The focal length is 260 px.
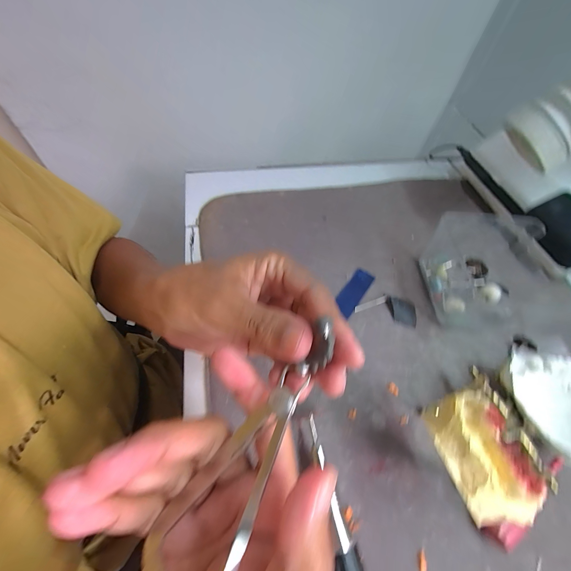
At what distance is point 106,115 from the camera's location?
1.527 ft

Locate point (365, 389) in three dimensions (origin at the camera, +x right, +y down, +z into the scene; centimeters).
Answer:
(6.4, 8.4, 21.1)

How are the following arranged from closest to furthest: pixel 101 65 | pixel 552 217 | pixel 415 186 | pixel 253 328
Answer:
pixel 253 328
pixel 552 217
pixel 415 186
pixel 101 65

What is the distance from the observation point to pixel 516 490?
12.2 centimetres

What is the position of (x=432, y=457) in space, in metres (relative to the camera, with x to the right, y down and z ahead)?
(0.106, 0.124, 0.188)

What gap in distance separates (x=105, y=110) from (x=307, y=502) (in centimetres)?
62.3

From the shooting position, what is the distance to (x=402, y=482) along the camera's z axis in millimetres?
181

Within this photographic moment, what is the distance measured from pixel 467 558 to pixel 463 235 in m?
0.256

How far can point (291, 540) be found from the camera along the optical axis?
0.084 meters

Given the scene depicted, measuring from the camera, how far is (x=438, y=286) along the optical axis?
0.258 metres

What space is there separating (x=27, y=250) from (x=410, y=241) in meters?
0.350

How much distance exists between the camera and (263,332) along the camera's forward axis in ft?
0.404

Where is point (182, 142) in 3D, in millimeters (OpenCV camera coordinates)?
(-200, -277, 506)

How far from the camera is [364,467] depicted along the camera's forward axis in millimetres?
184

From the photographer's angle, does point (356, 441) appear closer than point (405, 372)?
Yes

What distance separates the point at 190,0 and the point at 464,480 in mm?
502

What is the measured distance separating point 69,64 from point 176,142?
17.4 centimetres

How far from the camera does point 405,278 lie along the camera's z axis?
27.6 cm

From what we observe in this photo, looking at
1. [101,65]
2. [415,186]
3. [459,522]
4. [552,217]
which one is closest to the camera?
[459,522]

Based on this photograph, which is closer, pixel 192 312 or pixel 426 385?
pixel 192 312

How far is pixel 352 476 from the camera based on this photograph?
180 mm

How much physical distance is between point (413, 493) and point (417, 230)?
0.854ft

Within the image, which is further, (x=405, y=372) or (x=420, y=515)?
(x=405, y=372)
